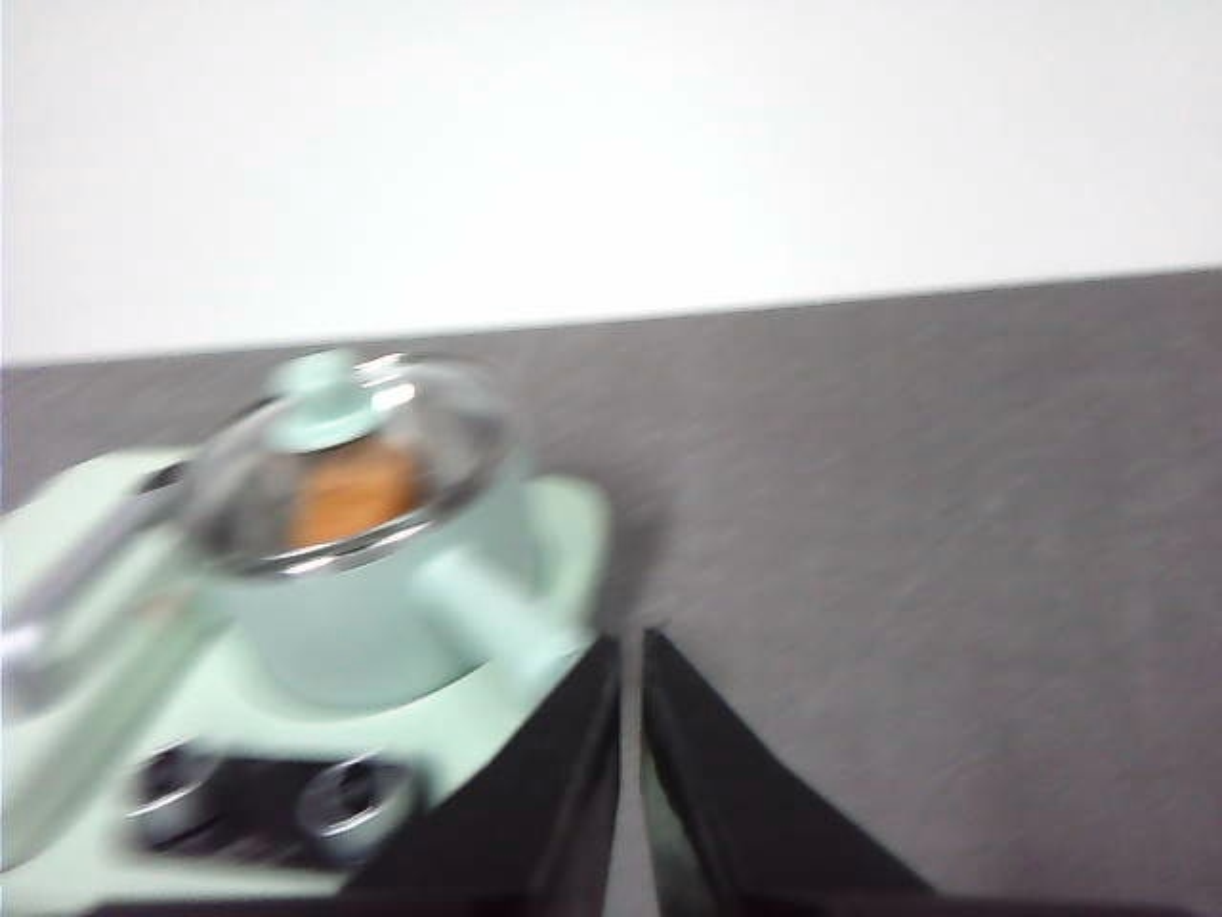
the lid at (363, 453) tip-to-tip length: 151 mm
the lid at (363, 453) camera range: 385 mm
